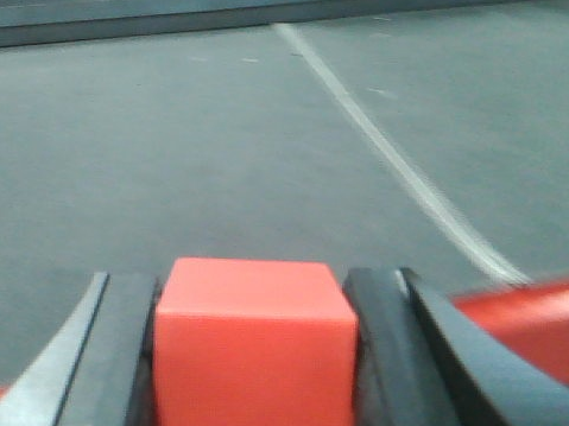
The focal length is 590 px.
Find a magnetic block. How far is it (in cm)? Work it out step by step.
Position in the image: (255, 358)
Opposite edges: (153, 355), (355, 355)
Size in pixels = 355 - 153 = 202 px
Actual size ≈ 3.1 cm
Distance from the camera = focal length × actual size / size in pixels = 590 × 3.1 / 202 = 9.1 cm
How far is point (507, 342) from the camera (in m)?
0.401
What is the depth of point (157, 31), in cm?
110.0
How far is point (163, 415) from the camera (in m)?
0.093
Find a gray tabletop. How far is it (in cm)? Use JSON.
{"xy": [164, 145], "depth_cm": 75.4}
